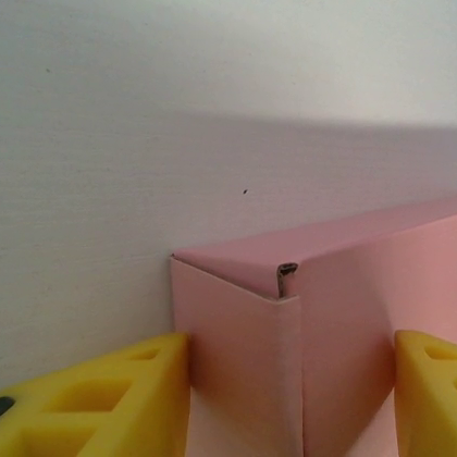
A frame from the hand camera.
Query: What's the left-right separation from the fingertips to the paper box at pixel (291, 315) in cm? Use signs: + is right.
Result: -0.2
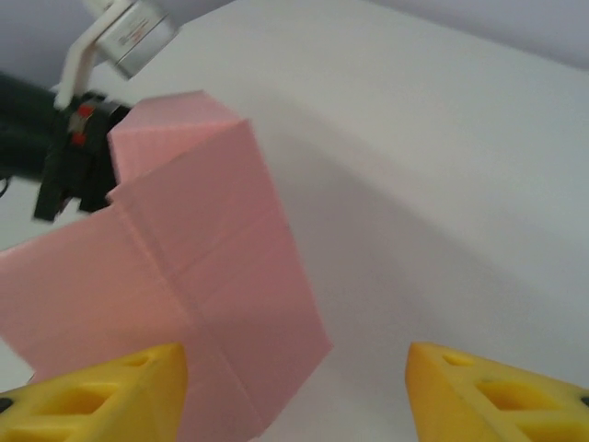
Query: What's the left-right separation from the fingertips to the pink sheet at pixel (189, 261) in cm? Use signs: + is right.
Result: -3.1
